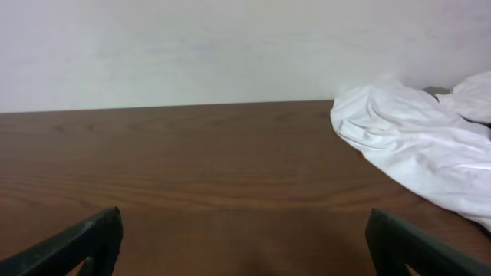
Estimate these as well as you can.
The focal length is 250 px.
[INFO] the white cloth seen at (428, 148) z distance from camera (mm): 341
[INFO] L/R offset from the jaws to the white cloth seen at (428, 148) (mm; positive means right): 254
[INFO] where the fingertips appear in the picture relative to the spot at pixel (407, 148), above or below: below
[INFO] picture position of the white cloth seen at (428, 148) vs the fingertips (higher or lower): higher
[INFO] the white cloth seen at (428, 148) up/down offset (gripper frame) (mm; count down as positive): 85
